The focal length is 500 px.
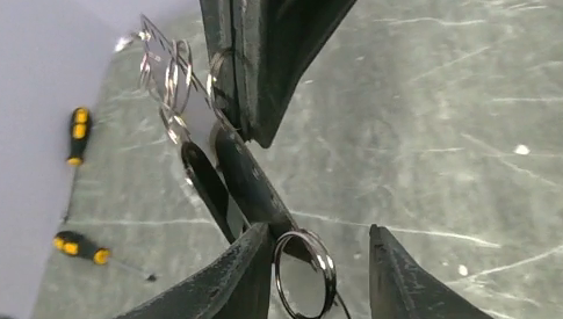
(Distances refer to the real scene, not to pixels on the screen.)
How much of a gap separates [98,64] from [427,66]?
628 millimetres

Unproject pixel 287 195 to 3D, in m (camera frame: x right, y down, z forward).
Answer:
(0.007, 0.036, 0.507)

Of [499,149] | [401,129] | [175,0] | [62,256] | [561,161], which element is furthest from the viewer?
[175,0]

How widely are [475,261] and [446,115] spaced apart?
0.459 feet

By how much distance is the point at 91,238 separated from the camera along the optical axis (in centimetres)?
68.3

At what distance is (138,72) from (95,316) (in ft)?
1.288

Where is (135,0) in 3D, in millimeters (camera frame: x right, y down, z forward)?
(-245, -270, 896)

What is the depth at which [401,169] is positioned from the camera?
0.436m

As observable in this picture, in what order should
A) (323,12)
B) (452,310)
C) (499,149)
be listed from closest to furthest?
(452,310)
(323,12)
(499,149)

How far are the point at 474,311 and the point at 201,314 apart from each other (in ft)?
0.147

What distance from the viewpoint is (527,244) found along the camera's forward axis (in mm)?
339

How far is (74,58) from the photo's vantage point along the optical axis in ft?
2.852

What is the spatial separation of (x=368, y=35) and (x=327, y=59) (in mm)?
53

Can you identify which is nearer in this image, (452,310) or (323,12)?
(452,310)

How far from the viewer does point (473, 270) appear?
35.5 cm

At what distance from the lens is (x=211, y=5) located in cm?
14.7

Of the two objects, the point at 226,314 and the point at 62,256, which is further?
the point at 62,256

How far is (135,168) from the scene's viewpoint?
0.700 m

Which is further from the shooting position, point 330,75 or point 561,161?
point 330,75

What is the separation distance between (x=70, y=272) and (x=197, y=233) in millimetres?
223

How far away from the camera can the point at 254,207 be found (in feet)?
0.500

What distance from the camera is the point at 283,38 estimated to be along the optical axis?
0.153 m

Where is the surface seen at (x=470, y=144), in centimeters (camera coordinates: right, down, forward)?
(15.9, -1.3, 40.6)
